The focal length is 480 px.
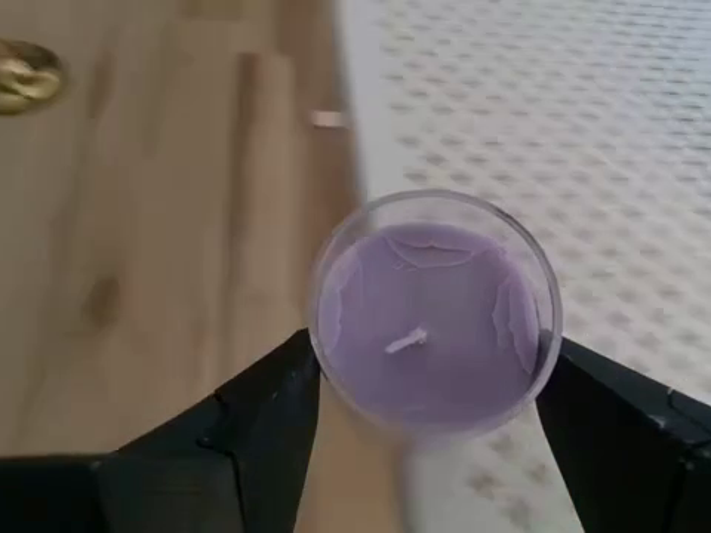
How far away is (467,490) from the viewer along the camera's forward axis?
0.12 metres

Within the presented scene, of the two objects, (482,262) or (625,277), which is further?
(625,277)

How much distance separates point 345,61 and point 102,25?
311 millimetres

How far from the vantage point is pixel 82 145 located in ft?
1.11

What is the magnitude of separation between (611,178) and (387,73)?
93mm

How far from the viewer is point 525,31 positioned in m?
0.21

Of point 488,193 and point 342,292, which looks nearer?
point 342,292

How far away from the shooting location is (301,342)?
9.8 centimetres

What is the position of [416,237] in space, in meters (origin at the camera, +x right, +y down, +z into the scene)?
(0.014, -0.006, 0.106)

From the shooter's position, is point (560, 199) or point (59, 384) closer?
point (560, 199)

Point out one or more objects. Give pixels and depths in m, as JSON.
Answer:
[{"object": "purple candle", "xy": [434, 329], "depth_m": 0.099}]

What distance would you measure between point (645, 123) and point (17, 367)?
330 mm

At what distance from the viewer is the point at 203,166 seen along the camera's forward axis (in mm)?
343

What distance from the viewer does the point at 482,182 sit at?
16.3 cm

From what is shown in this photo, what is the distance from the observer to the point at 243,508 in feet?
0.21

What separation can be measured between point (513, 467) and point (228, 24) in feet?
1.37

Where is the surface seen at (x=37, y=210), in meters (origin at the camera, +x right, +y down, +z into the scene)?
(-0.198, -0.035, 0.312)

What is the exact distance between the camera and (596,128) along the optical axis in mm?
184
